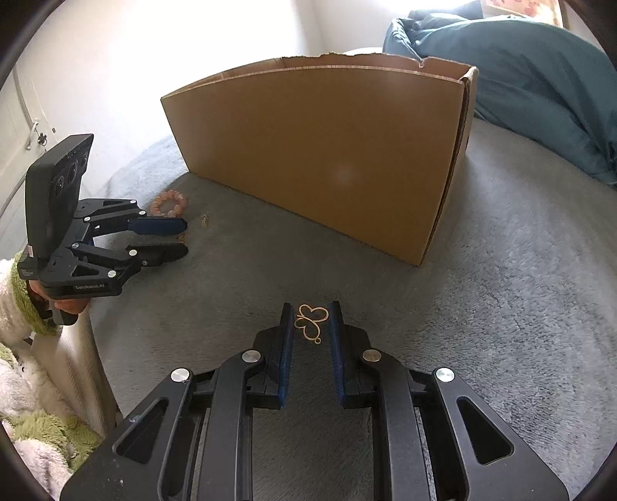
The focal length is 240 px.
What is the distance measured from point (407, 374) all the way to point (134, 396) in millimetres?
160

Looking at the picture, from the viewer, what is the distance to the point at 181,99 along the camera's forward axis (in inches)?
6.20

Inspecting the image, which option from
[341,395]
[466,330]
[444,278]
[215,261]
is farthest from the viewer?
[215,261]

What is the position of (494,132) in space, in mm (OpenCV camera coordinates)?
(301, -208, 276)

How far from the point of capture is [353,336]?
0.09 meters

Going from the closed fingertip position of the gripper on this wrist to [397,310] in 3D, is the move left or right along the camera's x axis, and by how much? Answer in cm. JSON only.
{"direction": "right", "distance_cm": 4.4}

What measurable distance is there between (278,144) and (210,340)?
128mm

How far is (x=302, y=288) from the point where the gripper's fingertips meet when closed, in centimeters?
2.3

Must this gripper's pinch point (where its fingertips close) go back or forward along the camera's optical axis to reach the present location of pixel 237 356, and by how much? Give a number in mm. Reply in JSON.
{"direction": "back", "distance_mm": 52}

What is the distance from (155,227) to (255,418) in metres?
0.18

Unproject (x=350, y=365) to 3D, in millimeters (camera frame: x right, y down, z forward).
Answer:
(12, 38, 77)

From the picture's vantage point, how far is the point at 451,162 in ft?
0.27

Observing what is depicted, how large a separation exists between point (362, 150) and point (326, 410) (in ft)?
0.41

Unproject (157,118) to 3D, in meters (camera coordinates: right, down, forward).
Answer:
(-0.766, -0.670, 0.832)

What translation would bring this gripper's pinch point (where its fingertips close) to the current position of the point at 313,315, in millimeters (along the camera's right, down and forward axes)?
(-2, -4, 0)

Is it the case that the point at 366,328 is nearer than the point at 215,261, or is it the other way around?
the point at 366,328

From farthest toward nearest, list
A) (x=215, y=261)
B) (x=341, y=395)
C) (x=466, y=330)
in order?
(x=215, y=261), (x=466, y=330), (x=341, y=395)

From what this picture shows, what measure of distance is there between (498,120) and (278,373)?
1.685 feet

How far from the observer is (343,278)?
144 millimetres

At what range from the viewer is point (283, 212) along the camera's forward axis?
0.19 meters

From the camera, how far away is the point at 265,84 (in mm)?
104

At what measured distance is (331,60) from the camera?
0.25 metres

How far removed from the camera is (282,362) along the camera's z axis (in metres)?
0.08

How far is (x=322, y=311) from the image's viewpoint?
13.0 cm

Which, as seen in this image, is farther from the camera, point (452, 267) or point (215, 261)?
point (215, 261)

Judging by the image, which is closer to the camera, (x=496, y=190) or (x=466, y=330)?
(x=466, y=330)

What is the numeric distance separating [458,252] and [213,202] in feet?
0.72
